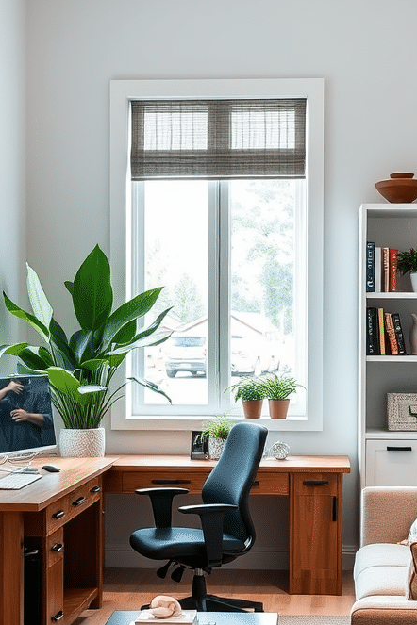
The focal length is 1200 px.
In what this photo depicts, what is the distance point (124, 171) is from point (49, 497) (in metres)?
2.42

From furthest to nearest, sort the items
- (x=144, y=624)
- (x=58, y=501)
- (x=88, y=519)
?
(x=88, y=519) → (x=58, y=501) → (x=144, y=624)

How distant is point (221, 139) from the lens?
635 cm

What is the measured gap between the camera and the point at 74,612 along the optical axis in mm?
5001

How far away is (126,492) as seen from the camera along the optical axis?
575 centimetres

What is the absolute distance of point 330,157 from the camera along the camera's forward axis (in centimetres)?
624

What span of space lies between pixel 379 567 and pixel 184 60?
10.3 feet

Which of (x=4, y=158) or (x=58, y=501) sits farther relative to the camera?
(x=4, y=158)

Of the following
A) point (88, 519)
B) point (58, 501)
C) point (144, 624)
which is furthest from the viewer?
point (88, 519)

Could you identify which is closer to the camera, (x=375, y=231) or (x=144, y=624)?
(x=144, y=624)

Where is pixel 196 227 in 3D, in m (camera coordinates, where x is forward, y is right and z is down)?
(6.43, -0.06, -0.45)

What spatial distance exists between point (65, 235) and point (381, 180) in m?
1.69

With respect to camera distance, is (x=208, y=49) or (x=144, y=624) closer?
(x=144, y=624)

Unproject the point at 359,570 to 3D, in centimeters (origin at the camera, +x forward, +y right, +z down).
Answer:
(436, 56, 95)

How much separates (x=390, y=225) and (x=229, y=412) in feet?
4.22

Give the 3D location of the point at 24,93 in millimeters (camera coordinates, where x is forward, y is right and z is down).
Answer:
(6379, -973, -1151)

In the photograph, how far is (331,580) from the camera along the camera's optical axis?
570cm

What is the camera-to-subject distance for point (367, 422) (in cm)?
594

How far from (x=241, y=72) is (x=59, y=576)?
2883 mm

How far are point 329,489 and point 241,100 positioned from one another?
210 cm

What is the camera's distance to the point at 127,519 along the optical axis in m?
6.33

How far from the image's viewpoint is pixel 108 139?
6.38 meters

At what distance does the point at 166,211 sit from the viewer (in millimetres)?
6438
